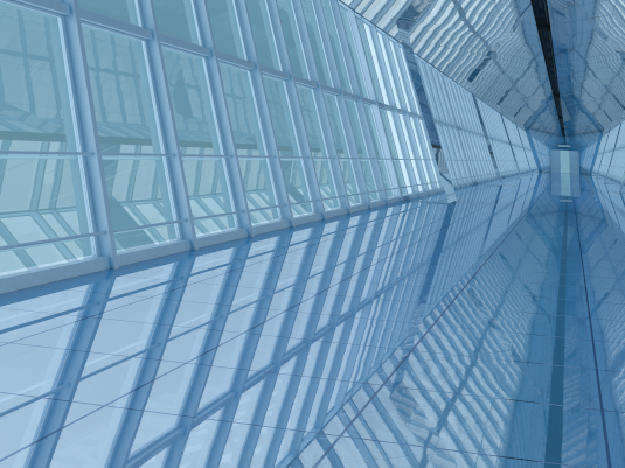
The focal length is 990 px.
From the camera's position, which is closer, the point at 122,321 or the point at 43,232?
the point at 122,321

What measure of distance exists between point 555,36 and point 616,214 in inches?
195

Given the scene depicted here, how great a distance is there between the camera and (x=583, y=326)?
24.9 feet

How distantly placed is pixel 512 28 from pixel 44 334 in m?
16.2

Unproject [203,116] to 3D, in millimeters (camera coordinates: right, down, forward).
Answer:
(-3200, -3266, 30108)

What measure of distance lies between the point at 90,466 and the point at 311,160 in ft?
43.3

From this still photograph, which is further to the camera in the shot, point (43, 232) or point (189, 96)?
point (43, 232)

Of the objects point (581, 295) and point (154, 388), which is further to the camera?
point (581, 295)

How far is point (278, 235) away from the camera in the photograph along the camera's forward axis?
44.5 feet

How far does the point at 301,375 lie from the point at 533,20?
1434cm

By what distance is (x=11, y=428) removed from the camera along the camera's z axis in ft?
14.1

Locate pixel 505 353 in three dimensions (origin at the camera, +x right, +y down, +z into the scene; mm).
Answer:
(1110, 629, 6417)

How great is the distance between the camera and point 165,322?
6.76 m

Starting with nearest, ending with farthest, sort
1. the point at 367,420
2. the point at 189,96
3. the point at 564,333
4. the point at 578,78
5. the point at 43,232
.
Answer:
the point at 367,420 < the point at 564,333 < the point at 189,96 < the point at 578,78 < the point at 43,232

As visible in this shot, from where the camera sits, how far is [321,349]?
620 cm

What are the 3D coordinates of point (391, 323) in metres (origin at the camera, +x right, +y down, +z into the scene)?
(0.52, 0.54, 7.21)

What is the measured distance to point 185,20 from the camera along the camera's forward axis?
105ft

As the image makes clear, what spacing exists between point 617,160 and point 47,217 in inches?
1451

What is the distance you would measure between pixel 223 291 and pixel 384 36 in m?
17.7

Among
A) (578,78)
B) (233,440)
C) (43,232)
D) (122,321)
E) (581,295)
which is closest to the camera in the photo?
(233,440)

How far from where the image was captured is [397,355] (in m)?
6.16

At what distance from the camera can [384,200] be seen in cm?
2281

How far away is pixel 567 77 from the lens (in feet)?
105
